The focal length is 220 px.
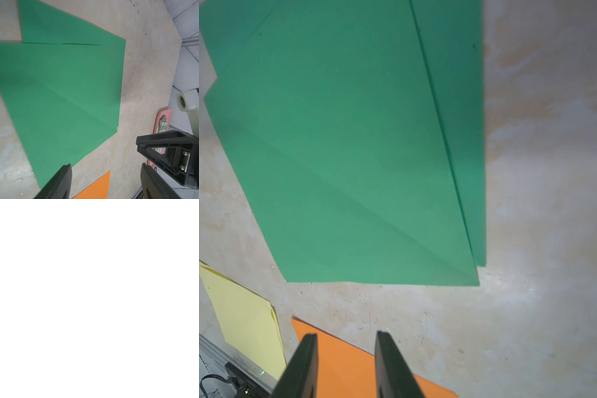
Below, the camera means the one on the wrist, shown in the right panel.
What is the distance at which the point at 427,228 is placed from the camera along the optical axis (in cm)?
14.9

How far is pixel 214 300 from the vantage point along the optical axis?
1.163 ft

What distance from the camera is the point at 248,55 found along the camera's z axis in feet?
0.484

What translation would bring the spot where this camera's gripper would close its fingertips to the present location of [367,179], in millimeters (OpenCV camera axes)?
(-1, -67, 60)

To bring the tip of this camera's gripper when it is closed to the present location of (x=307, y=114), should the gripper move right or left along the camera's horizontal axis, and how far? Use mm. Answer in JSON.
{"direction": "left", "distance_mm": 44}

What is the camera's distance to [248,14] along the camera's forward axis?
0.448 ft

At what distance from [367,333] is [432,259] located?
0.373 ft

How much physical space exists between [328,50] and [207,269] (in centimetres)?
39.1

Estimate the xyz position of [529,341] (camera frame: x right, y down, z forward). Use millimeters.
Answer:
(77, 81, 154)

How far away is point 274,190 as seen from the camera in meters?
0.188

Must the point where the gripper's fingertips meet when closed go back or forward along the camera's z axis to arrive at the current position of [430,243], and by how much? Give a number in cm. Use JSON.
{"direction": "forward", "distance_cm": 6.2}

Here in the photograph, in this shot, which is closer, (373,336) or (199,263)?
(373,336)

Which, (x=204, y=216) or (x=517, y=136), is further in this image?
(x=204, y=216)

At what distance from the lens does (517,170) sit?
0.402ft

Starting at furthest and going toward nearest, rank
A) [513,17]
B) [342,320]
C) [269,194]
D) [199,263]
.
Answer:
[199,263], [342,320], [269,194], [513,17]

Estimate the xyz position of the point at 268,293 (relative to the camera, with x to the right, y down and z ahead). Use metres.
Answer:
(-0.172, 0.118, 0.262)

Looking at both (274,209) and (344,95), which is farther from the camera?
(274,209)

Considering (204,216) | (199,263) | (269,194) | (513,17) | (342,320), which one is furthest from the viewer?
(199,263)

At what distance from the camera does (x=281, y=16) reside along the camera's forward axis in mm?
130

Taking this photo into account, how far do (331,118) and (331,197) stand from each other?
55 mm

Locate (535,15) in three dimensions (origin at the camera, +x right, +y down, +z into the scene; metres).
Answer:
(0.050, -0.065, 0.102)

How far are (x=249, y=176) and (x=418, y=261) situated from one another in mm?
173

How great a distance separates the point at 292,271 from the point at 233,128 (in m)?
0.146

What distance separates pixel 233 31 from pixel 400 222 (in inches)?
6.98

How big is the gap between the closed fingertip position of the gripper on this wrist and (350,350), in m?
0.178

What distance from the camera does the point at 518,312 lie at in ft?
0.488

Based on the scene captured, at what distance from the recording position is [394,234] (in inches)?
6.29
